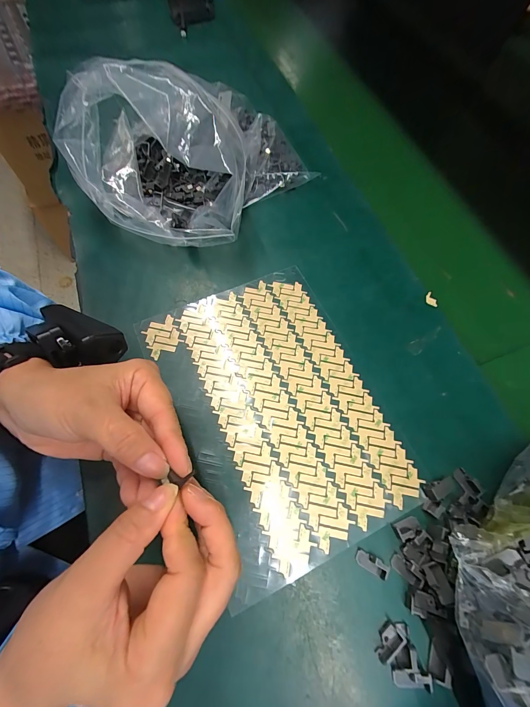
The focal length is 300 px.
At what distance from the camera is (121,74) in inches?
9.90

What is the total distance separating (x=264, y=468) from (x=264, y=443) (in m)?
0.02

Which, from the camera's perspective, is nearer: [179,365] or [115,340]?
[115,340]

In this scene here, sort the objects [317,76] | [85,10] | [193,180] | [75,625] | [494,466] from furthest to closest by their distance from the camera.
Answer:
[317,76], [85,10], [193,180], [494,466], [75,625]

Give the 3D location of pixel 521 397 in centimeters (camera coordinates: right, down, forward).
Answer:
(24.5, 4.2, 28.3)

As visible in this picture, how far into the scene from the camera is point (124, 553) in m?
0.13

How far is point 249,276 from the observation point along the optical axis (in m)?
0.32

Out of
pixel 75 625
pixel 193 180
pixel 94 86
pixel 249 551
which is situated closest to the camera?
pixel 75 625

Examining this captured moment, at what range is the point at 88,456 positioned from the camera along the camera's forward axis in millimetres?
194

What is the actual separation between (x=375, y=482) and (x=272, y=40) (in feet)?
2.85

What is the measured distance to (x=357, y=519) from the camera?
0.23m

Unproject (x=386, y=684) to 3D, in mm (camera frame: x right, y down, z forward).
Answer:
(79, 213, 191)

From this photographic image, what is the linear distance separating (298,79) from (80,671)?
0.94 meters

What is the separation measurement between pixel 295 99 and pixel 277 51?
348 millimetres

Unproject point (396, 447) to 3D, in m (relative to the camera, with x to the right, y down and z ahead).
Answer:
(0.111, 0.079, 0.249)

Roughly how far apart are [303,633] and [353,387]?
7.11 inches

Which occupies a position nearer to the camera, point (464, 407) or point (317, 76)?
point (464, 407)

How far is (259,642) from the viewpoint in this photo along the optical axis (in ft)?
0.65

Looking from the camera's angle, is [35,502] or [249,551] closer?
[249,551]

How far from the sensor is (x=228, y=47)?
1.659 ft

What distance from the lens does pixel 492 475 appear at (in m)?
0.24

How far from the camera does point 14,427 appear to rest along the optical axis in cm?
17.8

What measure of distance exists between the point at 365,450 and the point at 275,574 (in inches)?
4.51
